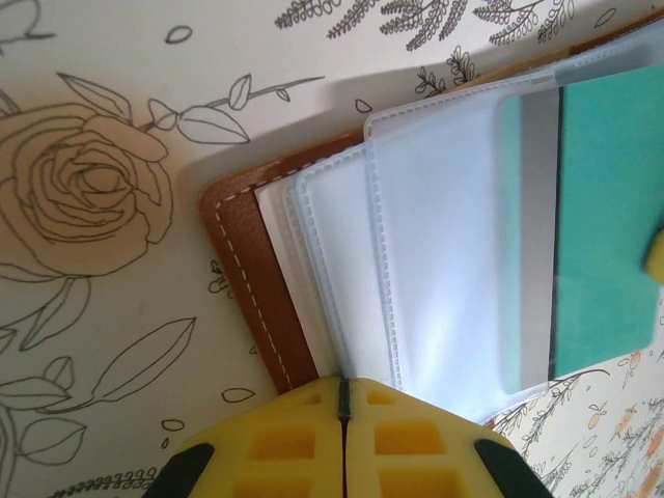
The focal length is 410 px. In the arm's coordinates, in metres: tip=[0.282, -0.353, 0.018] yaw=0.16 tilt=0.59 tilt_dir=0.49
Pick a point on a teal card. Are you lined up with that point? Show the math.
Teal card: at (607, 218)
Spot straight below the gripper: (334, 388)
Gap right in the image ~ 0.076 m
Gap up in the image ~ 0.036 m
Image right, in the arm's axes = (cos(yaw), sin(yaw)) = (cos(0.16), sin(0.16)) = (0.987, 0.159)
Image up, in the arm's axes = (-sin(yaw), cos(yaw)) = (-0.159, 0.987)
Move = gap right * image right + gap up * image up = 0.076 * (0.987, 0.159) + 0.036 * (-0.159, 0.987) = (0.069, 0.048) m
Goal = tip + move = (0.282, -0.353) + (0.069, 0.048) = (0.351, -0.305) m
Distance to move = sqrt(0.069**2 + 0.048**2) = 0.084 m
Lined up (within 0.02 m)? 0.084 >= 0.02, so no
